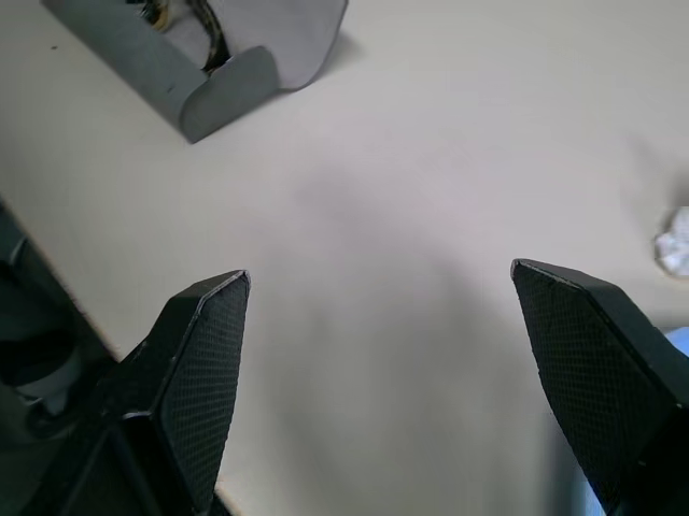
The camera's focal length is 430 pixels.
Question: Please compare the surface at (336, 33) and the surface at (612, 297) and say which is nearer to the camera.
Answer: the surface at (612, 297)

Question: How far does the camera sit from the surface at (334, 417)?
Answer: Roughly 14.3 cm.

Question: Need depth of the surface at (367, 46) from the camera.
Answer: The surface at (367, 46) sits about 25.4 cm away.

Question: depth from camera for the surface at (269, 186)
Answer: The camera is 19.2 cm from the surface at (269, 186).

